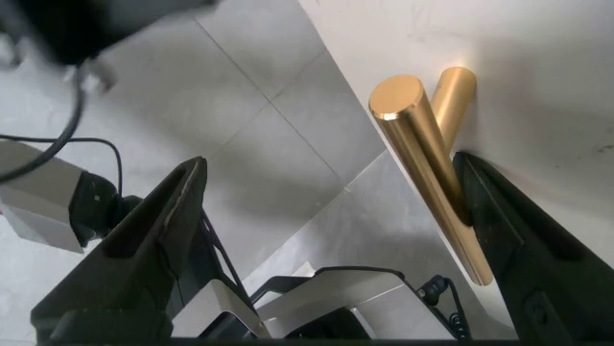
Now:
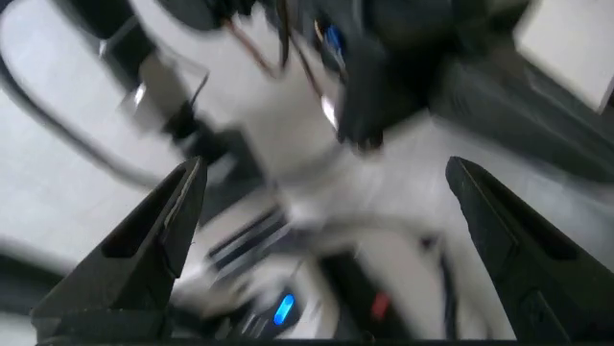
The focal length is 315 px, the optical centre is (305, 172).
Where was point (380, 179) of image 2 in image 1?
[381, 205]
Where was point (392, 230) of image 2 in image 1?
[397, 270]
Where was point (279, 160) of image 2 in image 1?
[256, 208]
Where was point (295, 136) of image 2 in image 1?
[267, 182]
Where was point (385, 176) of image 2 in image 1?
[386, 201]
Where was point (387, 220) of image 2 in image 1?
[390, 258]
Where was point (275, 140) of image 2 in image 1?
[245, 192]
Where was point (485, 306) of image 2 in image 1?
out of view
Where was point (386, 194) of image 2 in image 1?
[388, 224]
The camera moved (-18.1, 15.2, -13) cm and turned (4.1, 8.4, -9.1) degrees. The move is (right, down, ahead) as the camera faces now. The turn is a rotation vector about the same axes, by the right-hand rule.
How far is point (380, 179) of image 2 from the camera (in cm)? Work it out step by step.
Match in image 1: (381, 205)
Lens distortion: small
Without the rotation = (381, 205) rotated by (-4.1, -8.4, 9.1) degrees = (326, 235)
Parallax in y = 235 - 179 = 56 px
Pixels from centre = 235 - 172 = 63 px
Depth = (focal length * move down - pixels from centre * move ahead) / parallax = (315 * 15.2 - 63 * (-13)) / 56 = (4788 - (-819)) / 56 = 5607 / 56 = 100.1 cm
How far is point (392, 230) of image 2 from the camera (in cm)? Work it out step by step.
Match in image 1: (397, 270)
Lens distortion: small
Without the rotation = (397, 270) rotated by (-4.1, -8.4, 9.1) degrees = (332, 302)
Parallax in y = 302 - 230 = 72 px
Pixels from centre = 302 - 172 = 130 px
Depth = (focal length * move down - pixels from centre * move ahead) / parallax = (315 * 15.2 - 130 * (-13)) / 72 = (4788 - (-1690)) / 72 = 6478 / 72 = 90.0 cm
